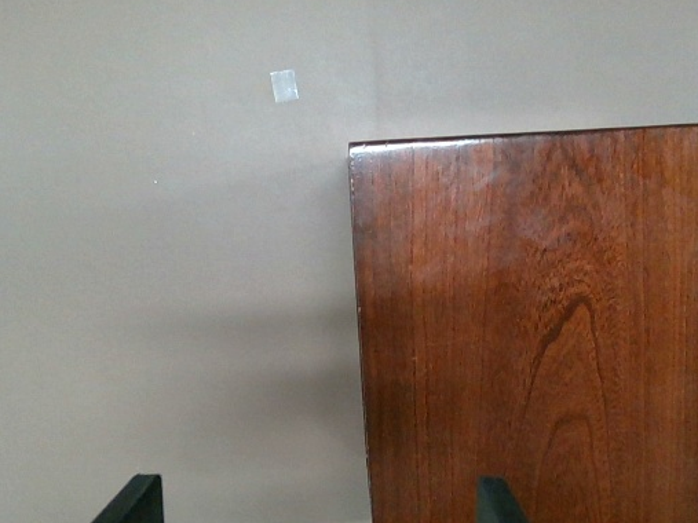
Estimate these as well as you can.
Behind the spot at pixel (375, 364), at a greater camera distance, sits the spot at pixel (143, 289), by 0.202 m.
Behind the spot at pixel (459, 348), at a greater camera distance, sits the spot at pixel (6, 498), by 0.231 m.
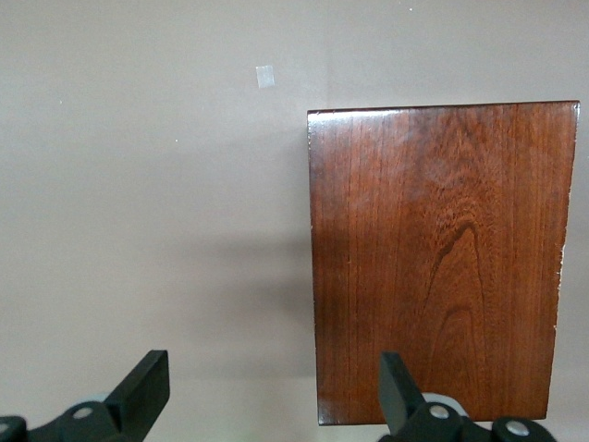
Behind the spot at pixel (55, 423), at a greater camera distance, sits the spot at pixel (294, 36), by 0.418 m.
